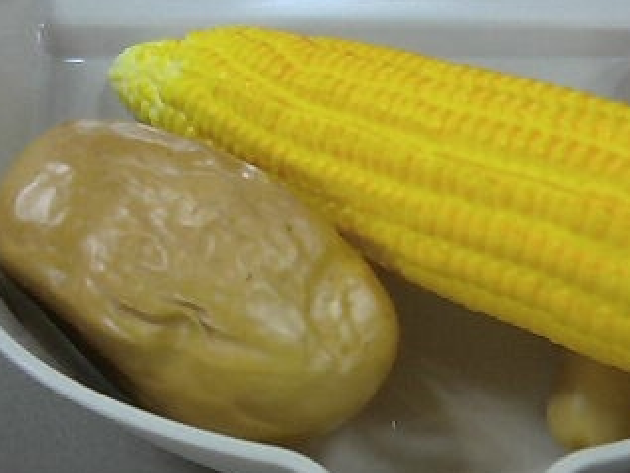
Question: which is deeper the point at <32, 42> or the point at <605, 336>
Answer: point at <32, 42>

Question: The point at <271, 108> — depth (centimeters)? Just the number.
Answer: 19.9

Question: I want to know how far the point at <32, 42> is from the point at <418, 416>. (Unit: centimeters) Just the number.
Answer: 13.8

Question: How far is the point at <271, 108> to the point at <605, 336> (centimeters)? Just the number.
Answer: 8.4

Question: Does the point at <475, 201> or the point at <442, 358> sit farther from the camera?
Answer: point at <442, 358>

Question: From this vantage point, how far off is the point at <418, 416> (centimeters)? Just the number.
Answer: 20.2

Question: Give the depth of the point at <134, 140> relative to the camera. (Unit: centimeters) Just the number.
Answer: 20.5

